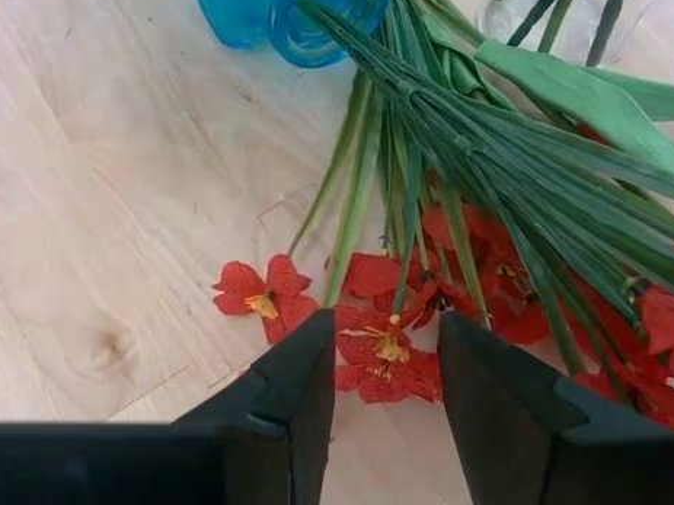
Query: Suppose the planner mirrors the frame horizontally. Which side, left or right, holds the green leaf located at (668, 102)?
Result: left
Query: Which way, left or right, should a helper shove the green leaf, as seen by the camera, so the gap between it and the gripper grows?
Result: right
